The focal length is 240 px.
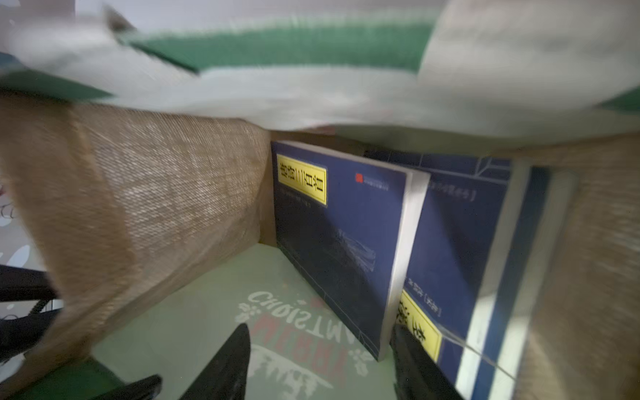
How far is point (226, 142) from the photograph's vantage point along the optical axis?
0.203m

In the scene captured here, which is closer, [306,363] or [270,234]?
[306,363]

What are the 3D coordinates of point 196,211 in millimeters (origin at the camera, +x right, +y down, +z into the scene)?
(-87, 8, 174)

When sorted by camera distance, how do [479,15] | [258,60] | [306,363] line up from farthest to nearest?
[306,363]
[258,60]
[479,15]

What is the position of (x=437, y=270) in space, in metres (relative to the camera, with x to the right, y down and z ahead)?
(0.067, 0.037, 0.139)

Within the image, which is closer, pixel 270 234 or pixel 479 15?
pixel 479 15

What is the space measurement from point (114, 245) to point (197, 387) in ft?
0.312

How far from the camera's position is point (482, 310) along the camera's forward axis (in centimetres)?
11.2

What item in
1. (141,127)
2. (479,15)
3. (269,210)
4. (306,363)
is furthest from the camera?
(269,210)

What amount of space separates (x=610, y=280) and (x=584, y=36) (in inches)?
3.11

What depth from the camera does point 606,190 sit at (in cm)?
8.7

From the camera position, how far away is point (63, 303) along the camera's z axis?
10.6cm

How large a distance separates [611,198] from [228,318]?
0.227 meters

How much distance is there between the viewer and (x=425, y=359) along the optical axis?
76 millimetres

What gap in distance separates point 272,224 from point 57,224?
21.5 cm

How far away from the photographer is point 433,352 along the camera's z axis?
0.448 ft

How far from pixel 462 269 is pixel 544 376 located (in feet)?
0.147

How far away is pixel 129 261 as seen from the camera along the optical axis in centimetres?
13.2

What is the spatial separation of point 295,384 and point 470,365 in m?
0.104

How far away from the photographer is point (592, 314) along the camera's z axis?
0.081 m

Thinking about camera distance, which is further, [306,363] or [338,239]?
[338,239]

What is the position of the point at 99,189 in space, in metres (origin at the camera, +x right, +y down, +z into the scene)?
(-0.106, -0.005, 0.118)

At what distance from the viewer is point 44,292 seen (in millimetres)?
120
